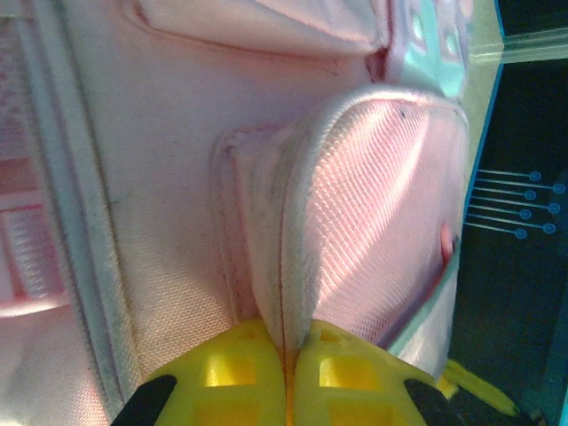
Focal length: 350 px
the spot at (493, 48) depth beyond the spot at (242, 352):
0.531 m
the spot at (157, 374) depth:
0.064 m
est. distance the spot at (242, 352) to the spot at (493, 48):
0.727 m
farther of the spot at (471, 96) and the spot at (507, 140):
the spot at (507, 140)
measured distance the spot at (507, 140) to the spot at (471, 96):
0.186 m
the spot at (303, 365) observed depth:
0.067 m
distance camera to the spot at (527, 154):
0.644 m
